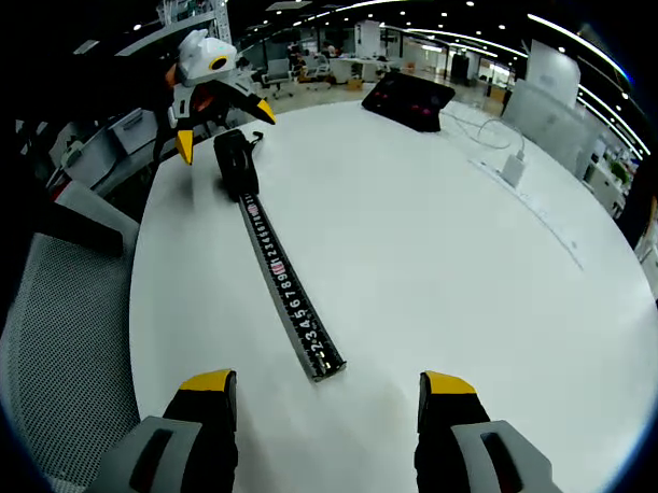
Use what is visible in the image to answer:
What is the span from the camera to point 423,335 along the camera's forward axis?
164mm

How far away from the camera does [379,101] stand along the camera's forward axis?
1.686 ft

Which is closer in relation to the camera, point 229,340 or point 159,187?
point 229,340

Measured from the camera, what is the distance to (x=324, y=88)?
338.0 centimetres

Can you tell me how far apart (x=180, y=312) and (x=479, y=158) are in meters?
0.526

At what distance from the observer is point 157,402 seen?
4.99 inches

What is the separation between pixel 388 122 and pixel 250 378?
53.7 centimetres

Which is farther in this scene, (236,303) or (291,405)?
(236,303)

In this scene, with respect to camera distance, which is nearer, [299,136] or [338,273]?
[338,273]

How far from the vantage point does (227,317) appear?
18.6cm

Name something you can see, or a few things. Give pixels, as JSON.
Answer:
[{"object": "grey mesh chair", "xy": [61, 343]}]

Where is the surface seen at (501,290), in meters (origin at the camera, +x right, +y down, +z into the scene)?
(0.176, 0.041, 0.181)

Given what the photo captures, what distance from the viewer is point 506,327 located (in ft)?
0.512

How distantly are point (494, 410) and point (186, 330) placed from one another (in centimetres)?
28.5

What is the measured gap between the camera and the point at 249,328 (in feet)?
0.583

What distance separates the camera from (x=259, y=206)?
0.886 ft

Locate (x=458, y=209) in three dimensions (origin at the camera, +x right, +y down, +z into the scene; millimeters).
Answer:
(164, -49, 255)

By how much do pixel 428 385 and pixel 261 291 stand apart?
0.163 m
